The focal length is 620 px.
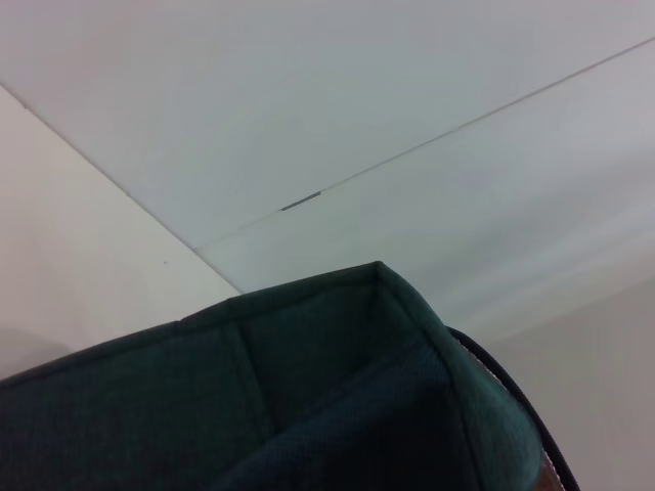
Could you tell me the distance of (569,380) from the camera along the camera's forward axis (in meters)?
1.562

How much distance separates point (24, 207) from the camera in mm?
351

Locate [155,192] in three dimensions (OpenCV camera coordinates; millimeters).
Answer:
(-141, -47, 532)

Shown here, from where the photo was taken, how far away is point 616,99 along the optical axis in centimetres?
67.7

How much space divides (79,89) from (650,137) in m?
0.695

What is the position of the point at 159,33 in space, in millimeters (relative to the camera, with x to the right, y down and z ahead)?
(-101, -135, 393)

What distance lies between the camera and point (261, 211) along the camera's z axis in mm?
619

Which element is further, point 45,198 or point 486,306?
point 486,306

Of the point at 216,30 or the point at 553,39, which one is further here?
the point at 553,39

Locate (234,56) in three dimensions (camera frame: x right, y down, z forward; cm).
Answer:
(-5.9, -13.2, 43.2)

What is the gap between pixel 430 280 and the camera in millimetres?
977

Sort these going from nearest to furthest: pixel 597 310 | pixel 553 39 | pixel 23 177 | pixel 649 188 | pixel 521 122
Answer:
pixel 23 177 < pixel 553 39 < pixel 521 122 < pixel 649 188 < pixel 597 310

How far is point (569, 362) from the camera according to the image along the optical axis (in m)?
1.571

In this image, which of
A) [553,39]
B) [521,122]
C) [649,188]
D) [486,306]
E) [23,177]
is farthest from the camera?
[486,306]

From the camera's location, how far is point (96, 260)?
1.358 ft

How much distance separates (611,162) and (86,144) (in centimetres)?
66.3

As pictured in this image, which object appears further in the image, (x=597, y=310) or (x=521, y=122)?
(x=597, y=310)

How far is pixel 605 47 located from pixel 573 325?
114.1cm

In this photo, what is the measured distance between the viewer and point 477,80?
555 millimetres

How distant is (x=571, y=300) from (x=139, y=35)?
51.62 inches

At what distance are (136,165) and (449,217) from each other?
429 millimetres

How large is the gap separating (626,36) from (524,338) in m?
1.126

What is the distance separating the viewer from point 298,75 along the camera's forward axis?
0.470 metres
